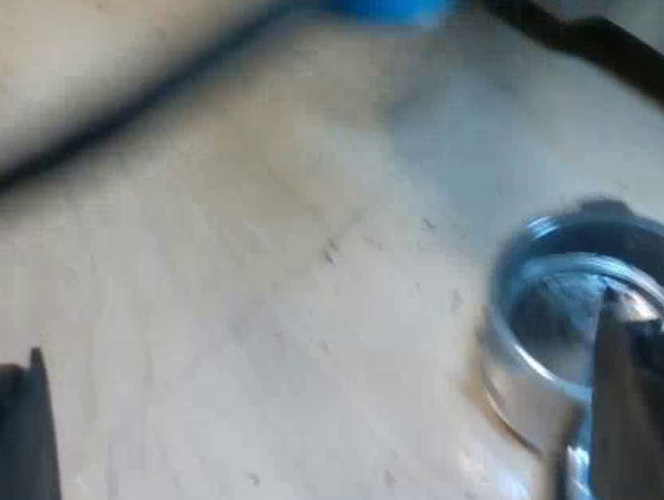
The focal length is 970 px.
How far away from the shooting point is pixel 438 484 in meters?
0.250

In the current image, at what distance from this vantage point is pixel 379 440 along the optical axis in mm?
256

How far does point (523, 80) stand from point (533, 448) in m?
0.131

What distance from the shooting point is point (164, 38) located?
33.1 cm

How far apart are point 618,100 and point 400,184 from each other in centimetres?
8.3

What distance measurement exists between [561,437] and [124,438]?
0.110 m

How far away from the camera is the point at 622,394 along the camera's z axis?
105 millimetres

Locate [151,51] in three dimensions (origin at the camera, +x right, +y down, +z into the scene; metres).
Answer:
(-0.062, -0.068, 0.328)

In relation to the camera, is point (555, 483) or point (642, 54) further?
point (642, 54)

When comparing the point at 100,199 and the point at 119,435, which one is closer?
the point at 119,435

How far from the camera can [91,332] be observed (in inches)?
10.58

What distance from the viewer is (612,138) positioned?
0.316 m

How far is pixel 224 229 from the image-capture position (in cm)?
29.0

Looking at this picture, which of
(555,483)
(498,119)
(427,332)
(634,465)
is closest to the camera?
(634,465)

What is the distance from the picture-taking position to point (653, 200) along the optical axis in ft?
0.995

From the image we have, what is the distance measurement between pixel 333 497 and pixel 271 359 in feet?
0.137

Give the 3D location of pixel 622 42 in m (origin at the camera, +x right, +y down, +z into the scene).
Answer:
(0.101, -0.072, 0.340)

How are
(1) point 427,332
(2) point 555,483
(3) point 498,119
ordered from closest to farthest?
(2) point 555,483, (1) point 427,332, (3) point 498,119

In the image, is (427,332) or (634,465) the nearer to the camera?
(634,465)

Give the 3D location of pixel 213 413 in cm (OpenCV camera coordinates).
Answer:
(-3.2, 4.3, 25.7)

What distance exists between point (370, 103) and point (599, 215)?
0.312ft

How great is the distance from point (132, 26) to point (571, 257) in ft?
0.565

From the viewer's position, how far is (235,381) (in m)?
0.263
